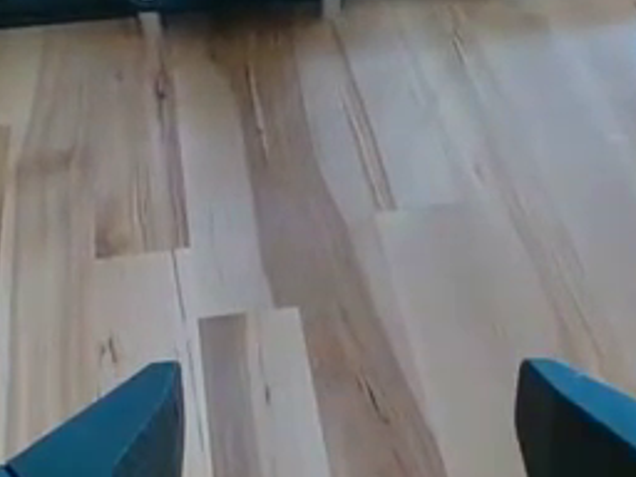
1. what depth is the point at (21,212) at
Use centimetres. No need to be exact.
The point at (21,212) sits about 38 cm away.
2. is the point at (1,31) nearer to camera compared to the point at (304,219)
No
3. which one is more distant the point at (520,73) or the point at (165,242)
That would be the point at (520,73).
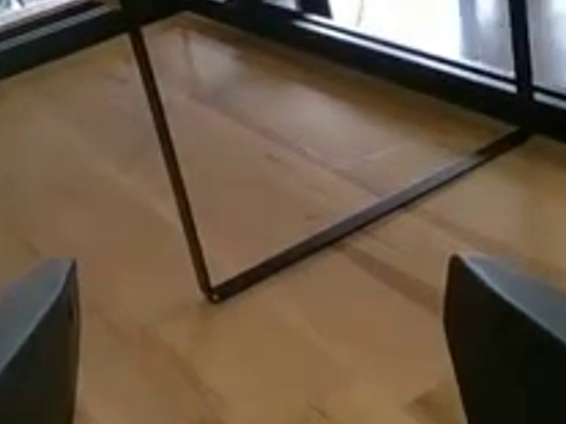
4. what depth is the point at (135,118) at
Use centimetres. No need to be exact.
The point at (135,118) sits about 59 cm away.
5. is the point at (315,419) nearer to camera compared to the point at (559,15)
Yes
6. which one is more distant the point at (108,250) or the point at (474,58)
That would be the point at (474,58).
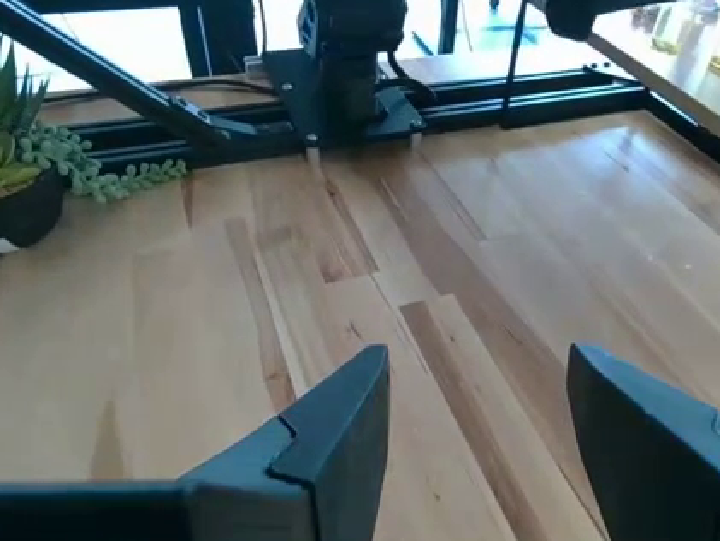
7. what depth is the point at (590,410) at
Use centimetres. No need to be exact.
The point at (590,410) sits about 9 cm away.
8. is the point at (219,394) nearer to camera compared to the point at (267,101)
Yes
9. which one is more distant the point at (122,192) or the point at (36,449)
That would be the point at (122,192).
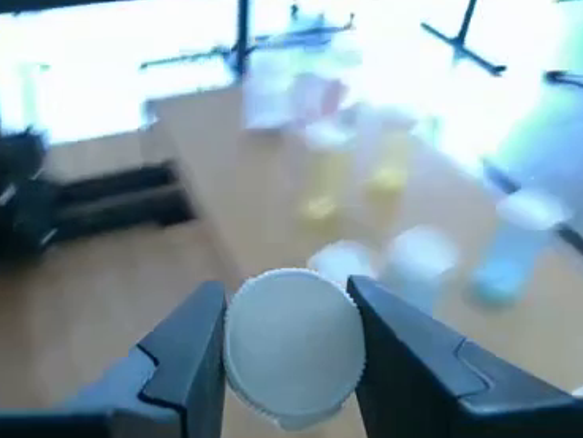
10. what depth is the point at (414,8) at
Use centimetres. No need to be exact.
The point at (414,8) sits about 340 cm away.
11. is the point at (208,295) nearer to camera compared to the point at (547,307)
Yes
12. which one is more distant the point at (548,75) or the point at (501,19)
That would be the point at (501,19).
